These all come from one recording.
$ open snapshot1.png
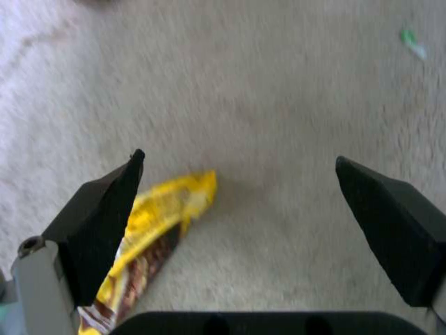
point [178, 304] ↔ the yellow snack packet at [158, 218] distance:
6.8 centimeters.
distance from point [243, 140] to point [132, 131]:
10.9 centimeters.
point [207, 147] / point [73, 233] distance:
14.3 centimeters.
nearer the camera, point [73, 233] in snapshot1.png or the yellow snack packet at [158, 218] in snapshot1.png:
Point [73, 233] in snapshot1.png.
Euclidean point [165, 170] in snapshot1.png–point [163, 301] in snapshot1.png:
8.9 centimeters.
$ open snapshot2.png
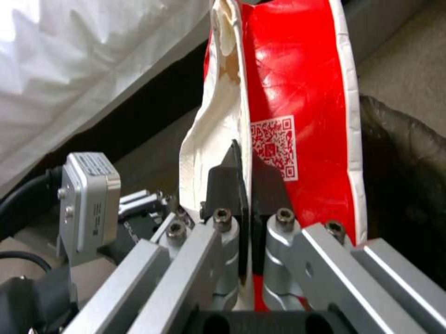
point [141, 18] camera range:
39.1 centimeters.
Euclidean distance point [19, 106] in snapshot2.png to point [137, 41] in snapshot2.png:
29.5 centimeters.
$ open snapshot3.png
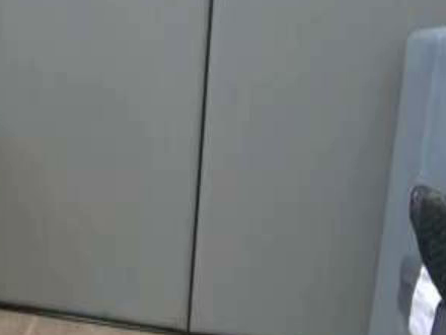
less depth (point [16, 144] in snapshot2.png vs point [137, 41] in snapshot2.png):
Point [137, 41] in snapshot2.png.
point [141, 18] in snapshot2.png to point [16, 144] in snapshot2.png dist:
40.3 centimeters.
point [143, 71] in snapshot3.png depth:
103.1 centimeters.
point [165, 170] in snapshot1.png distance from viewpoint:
21.1 centimeters.
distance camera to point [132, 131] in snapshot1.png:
21.9 centimeters.
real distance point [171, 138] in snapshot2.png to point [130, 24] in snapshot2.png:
30.1 centimeters.
